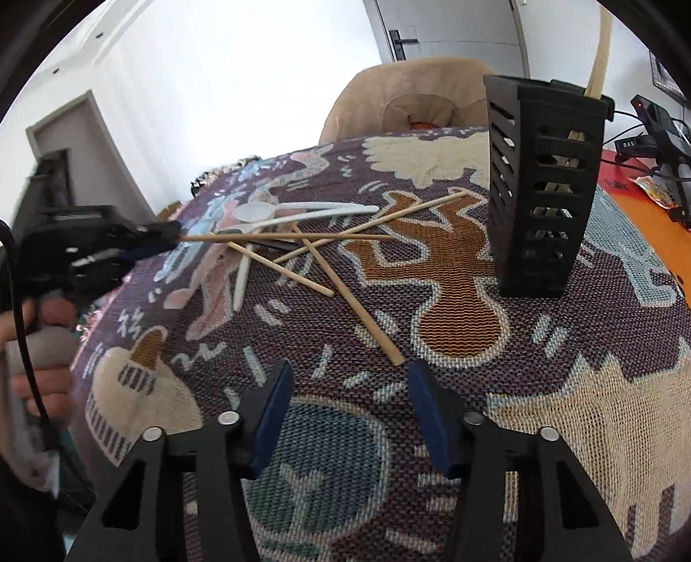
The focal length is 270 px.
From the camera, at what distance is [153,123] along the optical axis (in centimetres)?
162.2

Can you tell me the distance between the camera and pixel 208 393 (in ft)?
0.500

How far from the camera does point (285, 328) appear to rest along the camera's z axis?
17.6 centimetres

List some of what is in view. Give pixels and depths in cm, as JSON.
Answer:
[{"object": "bench", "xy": [564, 412], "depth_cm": 8.6}, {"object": "black slatted plastic holder", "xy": [542, 188], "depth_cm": 9.7}]

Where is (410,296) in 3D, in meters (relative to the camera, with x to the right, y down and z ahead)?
(0.041, 0.010, 0.167)

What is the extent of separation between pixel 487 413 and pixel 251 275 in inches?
8.18

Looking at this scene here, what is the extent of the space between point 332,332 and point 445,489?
110 mm

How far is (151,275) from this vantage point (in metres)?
0.314

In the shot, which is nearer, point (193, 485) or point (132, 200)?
point (193, 485)

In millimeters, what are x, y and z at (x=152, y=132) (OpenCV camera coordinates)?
(-1714, -1357, 1687)

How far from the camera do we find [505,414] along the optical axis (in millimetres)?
99

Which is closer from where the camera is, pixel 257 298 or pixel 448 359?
pixel 448 359

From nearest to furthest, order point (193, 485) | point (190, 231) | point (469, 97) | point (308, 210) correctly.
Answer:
point (193, 485), point (308, 210), point (190, 231), point (469, 97)

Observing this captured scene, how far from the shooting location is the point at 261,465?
0.061 m

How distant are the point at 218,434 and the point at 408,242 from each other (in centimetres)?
18.4

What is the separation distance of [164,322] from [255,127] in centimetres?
188.1

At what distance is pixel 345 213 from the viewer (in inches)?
10.06

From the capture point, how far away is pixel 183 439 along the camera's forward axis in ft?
0.205
